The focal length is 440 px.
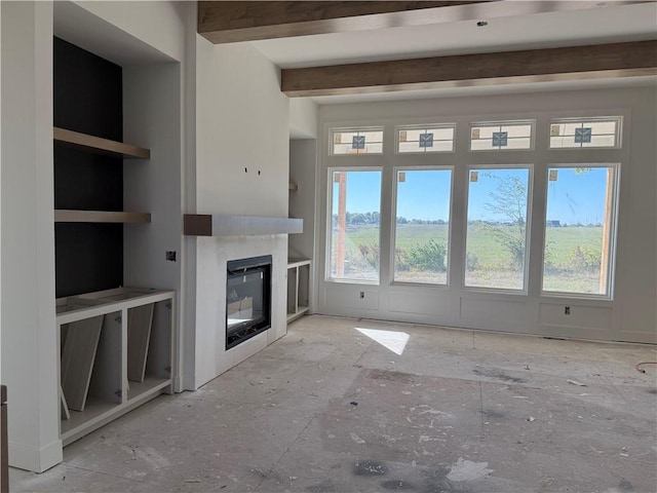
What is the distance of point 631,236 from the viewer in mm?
5441

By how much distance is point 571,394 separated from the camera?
3725mm

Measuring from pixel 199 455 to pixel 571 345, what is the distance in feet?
15.0

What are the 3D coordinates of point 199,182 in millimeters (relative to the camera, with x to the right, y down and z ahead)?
(-1049, -522, 3574)

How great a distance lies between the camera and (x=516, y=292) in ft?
19.2

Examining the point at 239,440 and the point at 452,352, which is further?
the point at 452,352

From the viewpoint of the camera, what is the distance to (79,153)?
3186 millimetres

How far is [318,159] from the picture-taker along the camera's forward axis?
258 inches

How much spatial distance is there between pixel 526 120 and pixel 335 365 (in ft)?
13.1

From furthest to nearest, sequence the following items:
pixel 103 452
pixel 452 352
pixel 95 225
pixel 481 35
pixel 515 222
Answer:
1. pixel 515 222
2. pixel 452 352
3. pixel 481 35
4. pixel 95 225
5. pixel 103 452

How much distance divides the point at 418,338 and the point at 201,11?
13.7 ft

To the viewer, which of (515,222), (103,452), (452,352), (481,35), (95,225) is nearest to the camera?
(103,452)

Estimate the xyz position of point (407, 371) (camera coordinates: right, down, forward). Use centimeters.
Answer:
(76, 120, 423)

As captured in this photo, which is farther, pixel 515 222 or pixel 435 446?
pixel 515 222

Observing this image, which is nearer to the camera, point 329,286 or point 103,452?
point 103,452

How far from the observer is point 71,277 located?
313cm

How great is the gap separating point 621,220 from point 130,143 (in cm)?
560

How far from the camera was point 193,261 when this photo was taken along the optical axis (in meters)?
3.56

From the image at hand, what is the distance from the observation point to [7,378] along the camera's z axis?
2422mm

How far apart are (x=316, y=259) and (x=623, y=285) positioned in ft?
13.3

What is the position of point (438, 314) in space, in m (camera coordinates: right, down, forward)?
(1.55, 0.96, 6.15)

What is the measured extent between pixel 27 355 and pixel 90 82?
2.01 metres

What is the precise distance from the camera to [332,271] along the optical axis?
6.71 metres
